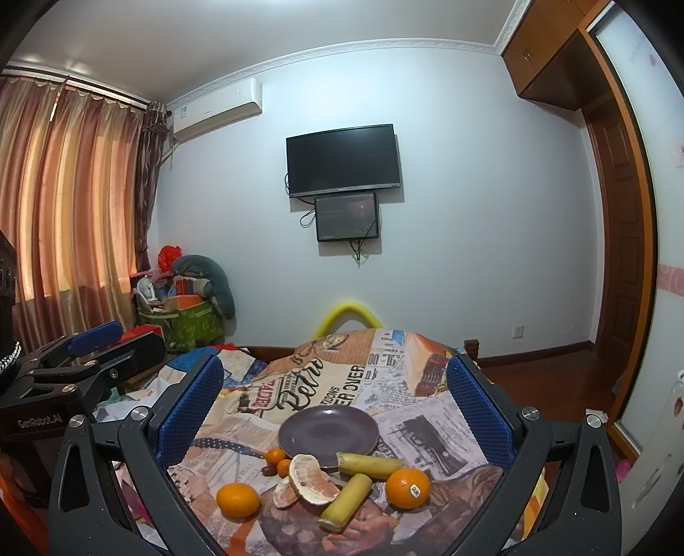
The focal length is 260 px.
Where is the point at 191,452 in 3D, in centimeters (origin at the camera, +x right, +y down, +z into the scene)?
(-27.7, 32.8, 38.2)

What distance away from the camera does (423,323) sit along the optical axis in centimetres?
171.0

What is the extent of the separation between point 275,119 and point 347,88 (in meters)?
0.583

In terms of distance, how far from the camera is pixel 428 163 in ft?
5.021

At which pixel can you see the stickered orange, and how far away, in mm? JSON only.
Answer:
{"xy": [407, 488], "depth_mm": 269}

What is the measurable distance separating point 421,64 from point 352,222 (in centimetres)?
137.7

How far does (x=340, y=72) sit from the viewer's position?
1509 millimetres

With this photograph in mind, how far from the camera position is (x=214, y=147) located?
1797 mm

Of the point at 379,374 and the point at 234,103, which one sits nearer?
the point at 379,374

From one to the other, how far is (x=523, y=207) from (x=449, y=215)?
22.97 inches

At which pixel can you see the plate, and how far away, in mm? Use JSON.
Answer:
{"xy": [299, 432], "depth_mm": 473}

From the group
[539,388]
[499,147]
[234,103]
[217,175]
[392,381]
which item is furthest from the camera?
[217,175]

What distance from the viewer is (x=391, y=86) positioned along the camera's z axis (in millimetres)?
1467

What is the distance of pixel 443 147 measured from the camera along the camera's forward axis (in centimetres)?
148.9

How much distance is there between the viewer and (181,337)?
1.548 metres

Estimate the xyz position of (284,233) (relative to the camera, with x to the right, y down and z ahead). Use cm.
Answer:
(-34.2, -34.9, 179.0)

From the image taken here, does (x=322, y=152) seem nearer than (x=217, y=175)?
Yes

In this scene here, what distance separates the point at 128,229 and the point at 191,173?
0.717 m

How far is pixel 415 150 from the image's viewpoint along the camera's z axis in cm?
153.2
